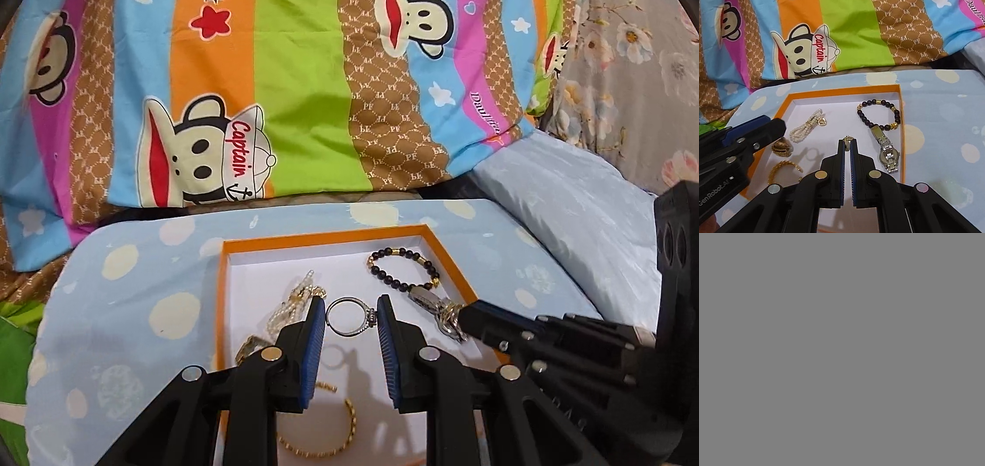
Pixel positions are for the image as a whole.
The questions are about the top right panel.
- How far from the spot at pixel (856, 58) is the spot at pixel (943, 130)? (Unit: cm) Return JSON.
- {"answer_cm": 28.3}
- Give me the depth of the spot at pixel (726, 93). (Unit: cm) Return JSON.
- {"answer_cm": 49.4}
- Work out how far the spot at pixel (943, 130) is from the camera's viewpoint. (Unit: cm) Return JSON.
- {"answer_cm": 17.2}
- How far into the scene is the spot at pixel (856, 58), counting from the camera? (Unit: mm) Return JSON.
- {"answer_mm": 375}
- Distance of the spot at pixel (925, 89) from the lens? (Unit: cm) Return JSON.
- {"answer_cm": 23.1}
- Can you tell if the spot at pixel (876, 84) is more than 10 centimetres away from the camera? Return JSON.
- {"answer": true}
